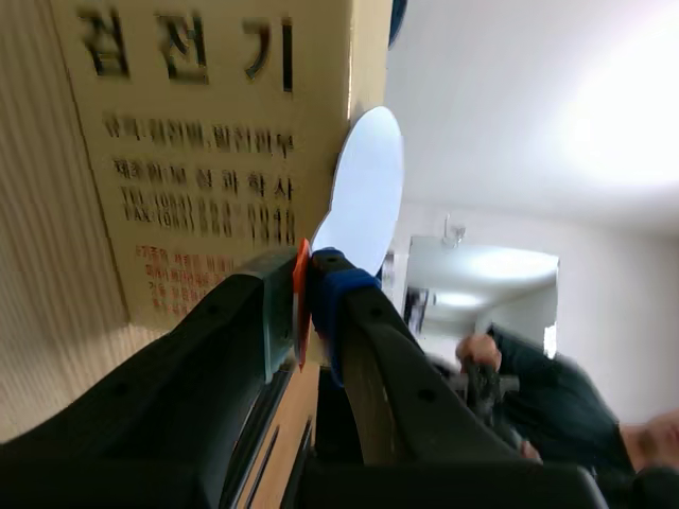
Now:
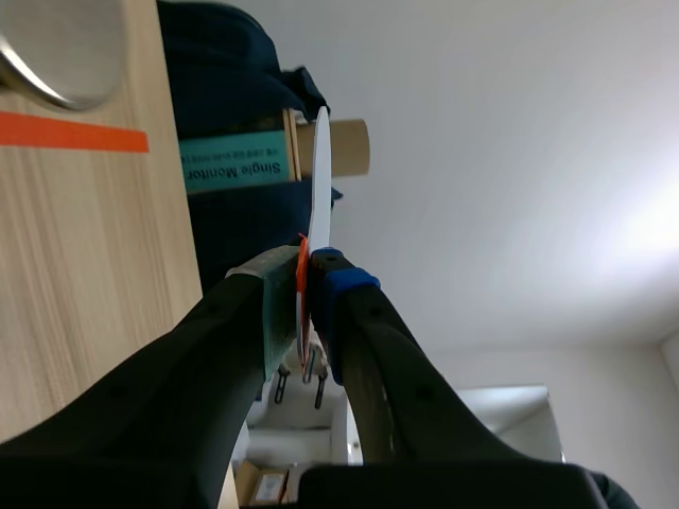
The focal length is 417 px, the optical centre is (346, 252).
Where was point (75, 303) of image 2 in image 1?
out of view
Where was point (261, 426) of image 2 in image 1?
hidden
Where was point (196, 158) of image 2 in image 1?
out of view
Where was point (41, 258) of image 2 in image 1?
out of view
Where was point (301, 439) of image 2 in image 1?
hidden
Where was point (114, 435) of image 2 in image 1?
on the gripper
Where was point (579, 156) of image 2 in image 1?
out of view
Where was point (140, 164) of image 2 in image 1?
out of view
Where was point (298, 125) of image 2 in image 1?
out of view
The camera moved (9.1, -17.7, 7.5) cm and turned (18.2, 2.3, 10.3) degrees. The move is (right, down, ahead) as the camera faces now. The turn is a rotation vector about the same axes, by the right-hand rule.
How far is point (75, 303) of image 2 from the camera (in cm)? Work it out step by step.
In image 1: out of view, so can't triangulate
Estimated depth ~ 28.8 cm
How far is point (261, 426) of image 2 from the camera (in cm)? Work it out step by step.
In image 1: hidden, so can't triangulate
Estimated depth ~ 237.6 cm
